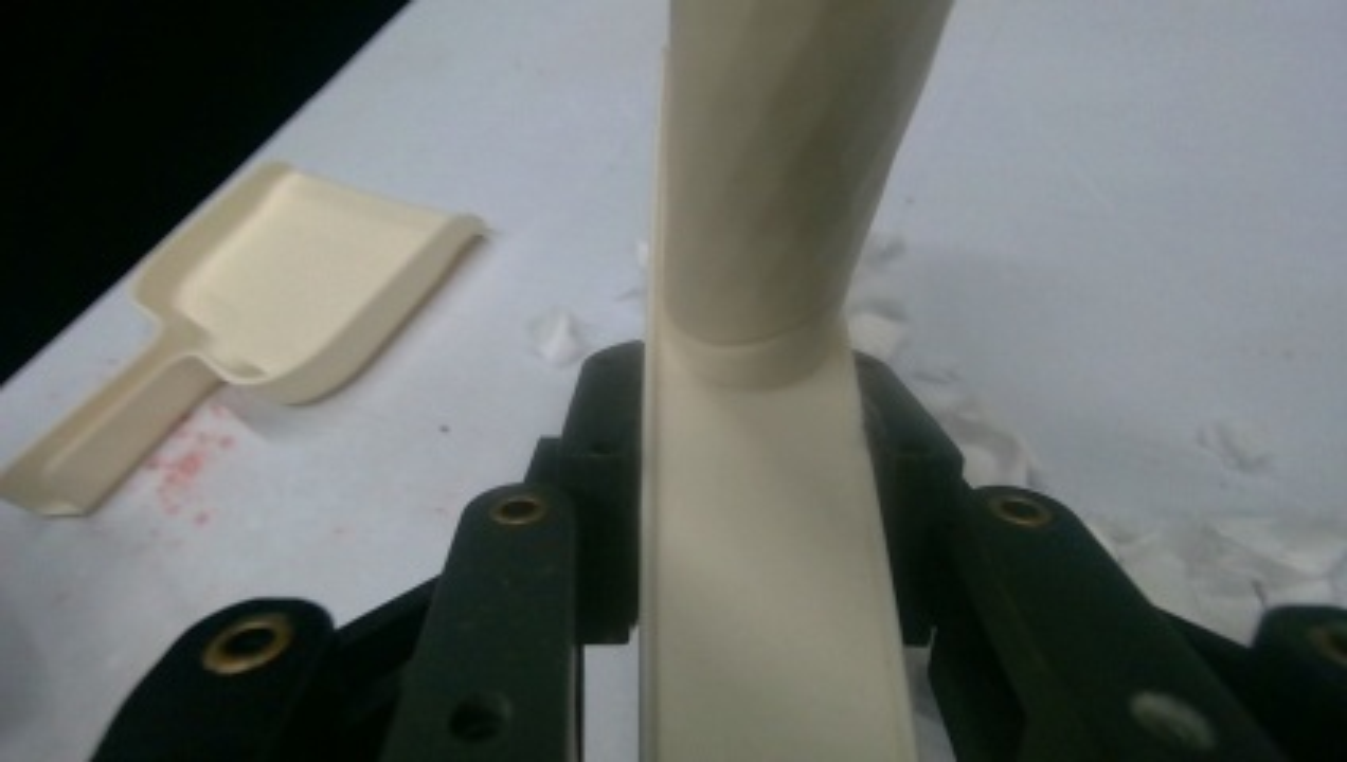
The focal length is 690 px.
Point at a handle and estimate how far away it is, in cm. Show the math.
Position in the image: (77, 461)
Edge pixels: (83, 406), (135, 466)
Span in pixels = sqrt((135 - 83)^2 + (466 - 406)^2) = 79 px
Physical span ≈ 3.0 cm
Distance = focal length * physical span / span in pixels = 690 * 3.0 / 79 = 26.2 cm
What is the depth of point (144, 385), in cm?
26.0
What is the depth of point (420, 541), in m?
0.20
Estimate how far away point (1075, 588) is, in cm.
6.2
